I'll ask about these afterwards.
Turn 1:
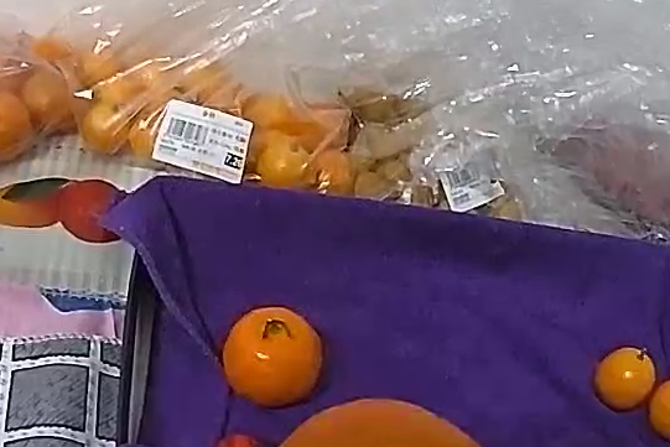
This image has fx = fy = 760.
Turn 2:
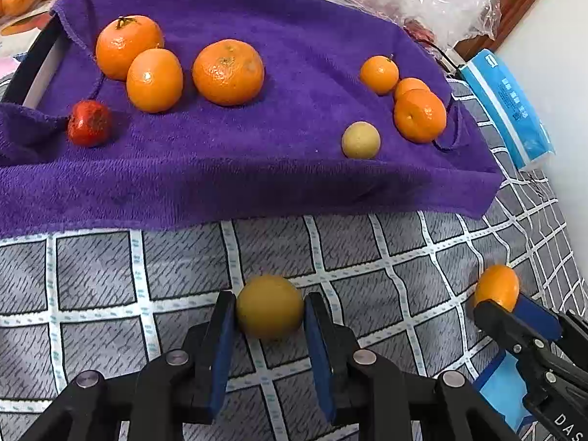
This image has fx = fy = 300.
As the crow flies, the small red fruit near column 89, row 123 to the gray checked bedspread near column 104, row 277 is 7 centimetres.
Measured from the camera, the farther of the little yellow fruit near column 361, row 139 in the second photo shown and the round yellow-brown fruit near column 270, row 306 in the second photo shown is the little yellow fruit.
